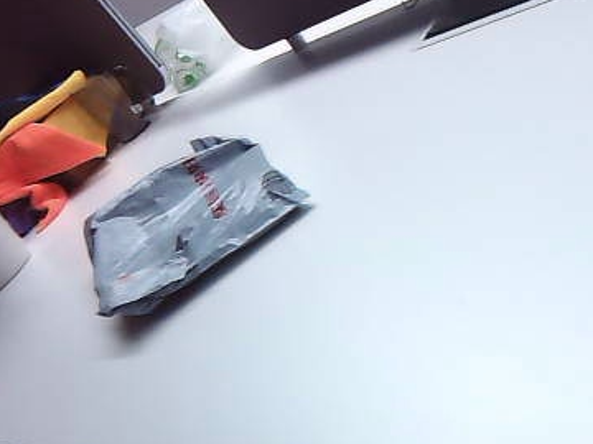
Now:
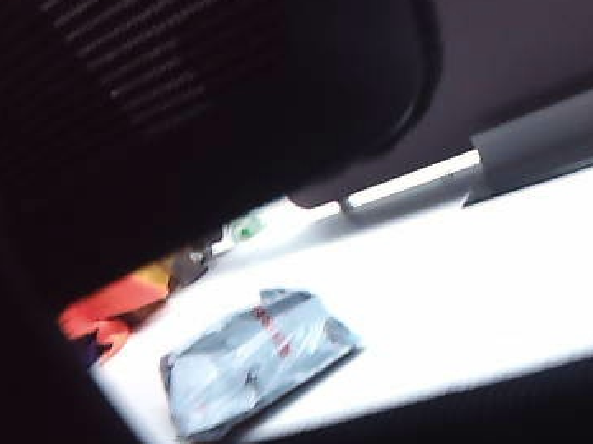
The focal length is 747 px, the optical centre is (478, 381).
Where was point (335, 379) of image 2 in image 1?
[278, 243]
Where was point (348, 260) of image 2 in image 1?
[295, 109]
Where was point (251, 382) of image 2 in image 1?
[182, 247]
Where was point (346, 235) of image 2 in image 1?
[296, 80]
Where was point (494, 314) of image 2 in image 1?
[451, 163]
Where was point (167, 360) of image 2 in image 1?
[90, 222]
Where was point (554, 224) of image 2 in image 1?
[521, 58]
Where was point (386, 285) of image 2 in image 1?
[334, 135]
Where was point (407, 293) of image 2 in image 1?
[357, 143]
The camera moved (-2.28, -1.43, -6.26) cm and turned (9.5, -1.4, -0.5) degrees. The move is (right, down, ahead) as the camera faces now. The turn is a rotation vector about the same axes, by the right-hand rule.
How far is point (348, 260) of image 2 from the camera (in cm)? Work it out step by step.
In image 1: (295, 109)
Lens distortion: small
Without the rotation = (295, 109) rotated by (-9.5, 1.4, 0.5) degrees = (324, 242)
Disparity in x = 324 − 348 = -24 px
Pixels from centre = 324 − 478 = -154 px
Depth = (focal length × move right − pixels from centre × move ahead) ÷ disparity = (747 × (-2.28) − (-154) × (-6.26)) ÷ (-24) = (-1703.16 − 964.04) ÷ (-24) = -2667.2 ÷ (-24) = 111.1 cm
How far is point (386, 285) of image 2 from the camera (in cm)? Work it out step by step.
In image 1: (334, 135)
Lens distortion: small
Without the rotation = (334, 135) rotated by (-9.5, 1.4, 0.5) degrees = (360, 266)
Disparity in x = 360 − 386 = -26 px
Pixels from centre = 360 − 478 = -118 px
Depth = (focal length × move right − pixels from centre × move ahead) ÷ disparity = (747 × (-2.28) − (-118) × (-6.26)) ÷ (-26) = (-1703.16 − 738.68) ÷ (-26) = -2441.84 ÷ (-26) = 93.9 cm
